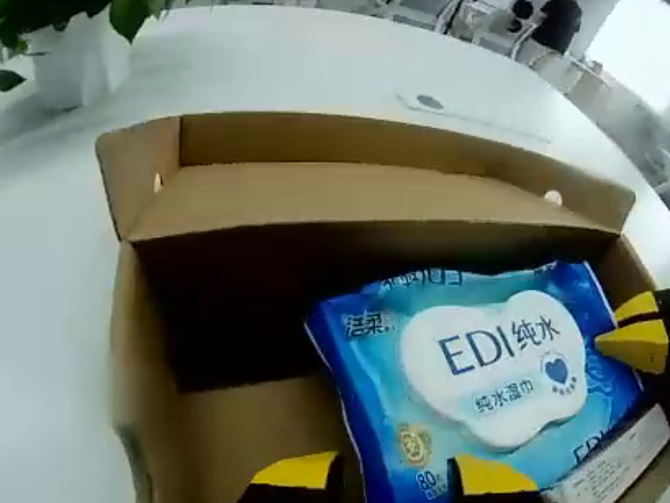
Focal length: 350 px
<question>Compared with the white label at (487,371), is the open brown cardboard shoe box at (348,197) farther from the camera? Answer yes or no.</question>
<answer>Yes.</answer>
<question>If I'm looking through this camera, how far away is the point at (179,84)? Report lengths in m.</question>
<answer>Roughly 0.370 m.</answer>
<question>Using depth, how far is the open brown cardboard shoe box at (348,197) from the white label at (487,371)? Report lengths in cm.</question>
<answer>~10.2 cm</answer>
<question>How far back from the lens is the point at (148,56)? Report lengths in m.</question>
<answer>Approximately 0.428 m.</answer>
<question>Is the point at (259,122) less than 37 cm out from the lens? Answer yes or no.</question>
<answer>Yes.</answer>
